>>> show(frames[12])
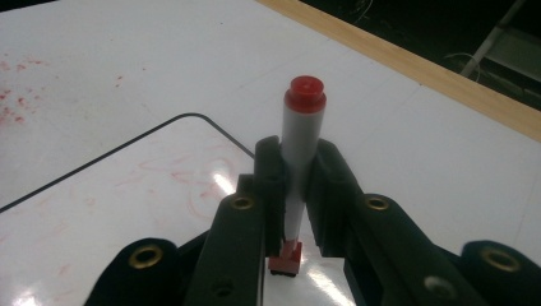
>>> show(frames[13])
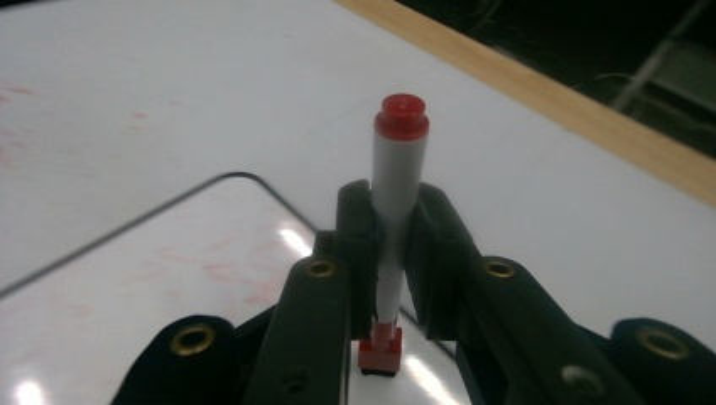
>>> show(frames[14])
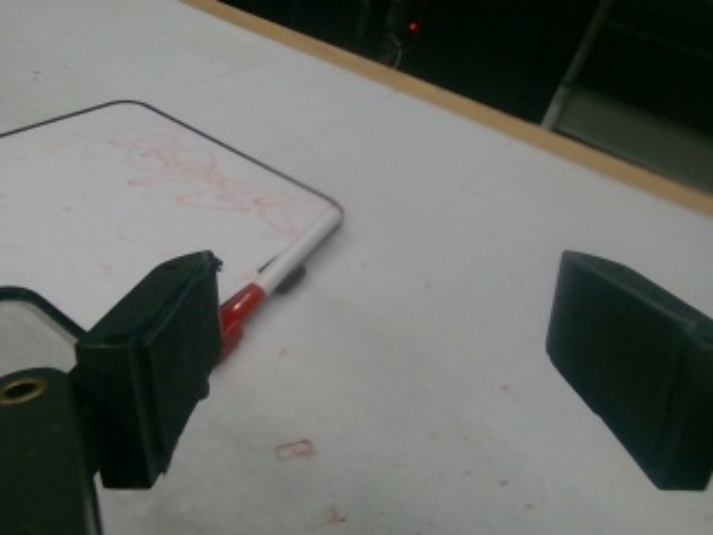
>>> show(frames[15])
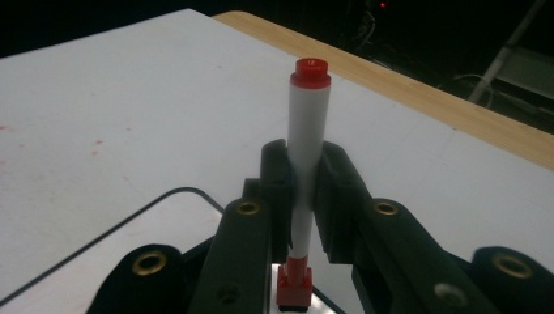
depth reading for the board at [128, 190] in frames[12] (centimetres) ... 17.8
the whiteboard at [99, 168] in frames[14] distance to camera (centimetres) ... 28.6
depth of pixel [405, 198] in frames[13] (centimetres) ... 8.6
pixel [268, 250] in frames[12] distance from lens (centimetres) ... 8.0
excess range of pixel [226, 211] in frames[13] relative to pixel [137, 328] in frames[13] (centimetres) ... 4.2
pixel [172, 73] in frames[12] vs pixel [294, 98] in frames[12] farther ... pixel [172, 73] in frames[12]
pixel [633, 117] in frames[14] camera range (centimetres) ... 146.9
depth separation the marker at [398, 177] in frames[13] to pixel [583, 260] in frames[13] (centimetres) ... 12.0
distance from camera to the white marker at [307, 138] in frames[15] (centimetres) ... 8.4
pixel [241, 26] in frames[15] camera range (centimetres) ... 43.2
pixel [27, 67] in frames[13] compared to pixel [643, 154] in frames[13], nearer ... pixel [27, 67] in frames[13]
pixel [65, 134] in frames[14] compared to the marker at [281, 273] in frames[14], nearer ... marker at [281, 273] in frames[14]
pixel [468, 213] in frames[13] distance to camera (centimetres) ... 21.5
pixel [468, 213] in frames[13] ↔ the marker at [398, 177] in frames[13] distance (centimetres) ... 14.4
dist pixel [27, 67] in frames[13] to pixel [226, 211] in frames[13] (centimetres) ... 20.1
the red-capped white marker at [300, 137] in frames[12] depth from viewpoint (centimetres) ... 8.3
